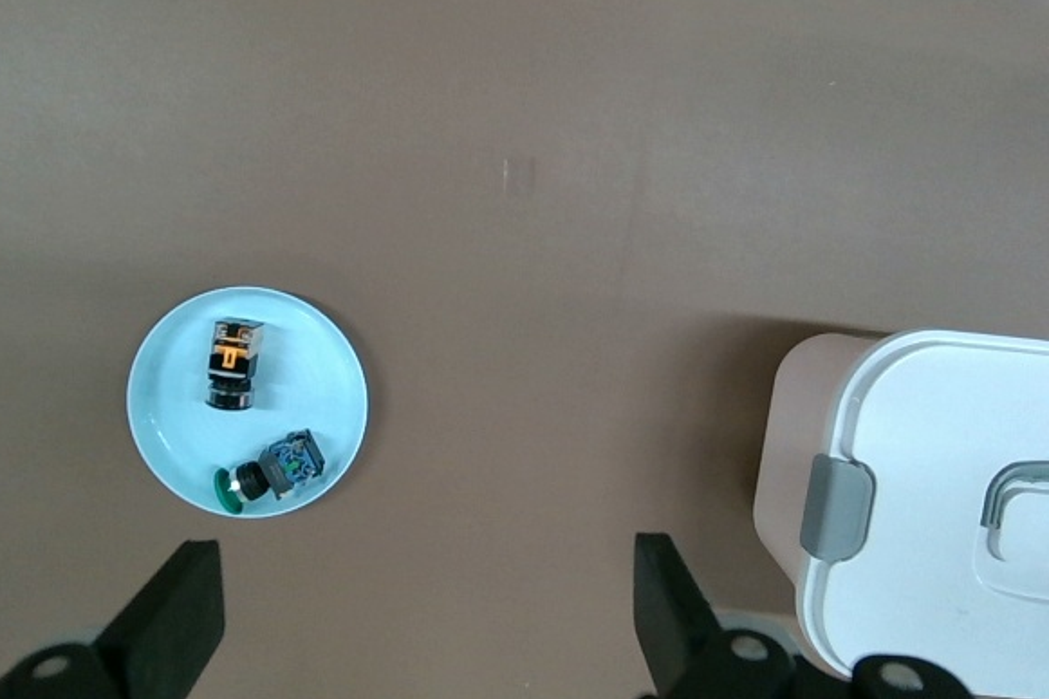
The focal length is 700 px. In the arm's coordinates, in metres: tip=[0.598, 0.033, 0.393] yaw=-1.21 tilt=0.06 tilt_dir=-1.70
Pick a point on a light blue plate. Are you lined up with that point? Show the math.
Light blue plate: pixel (309, 380)
Where the gripper would land: (440, 309)
Gap right in the image: about -0.105 m
Gap up in the image: about -0.054 m
Image right, in the arm's axes = (cos(yaw), sin(yaw)) = (cos(-1.21), sin(-1.21)) = (0.353, -0.936)
Image up, in the arm's axes = (-sin(yaw), cos(yaw)) = (0.936, 0.353)
Move = gap right * image right + gap up * image up = -0.105 * (0.353, -0.936) + (-0.054) * (0.936, 0.353) = (-0.088, 0.079) m
New position = tip + move = (0.598, 0.033) + (-0.088, 0.079) = (0.510, 0.112) m
Length of the move = sqrt((-0.088)^2 + 0.079^2) = 0.118 m
Lined up (within 0.02 m)? 0.118 >= 0.02, so no
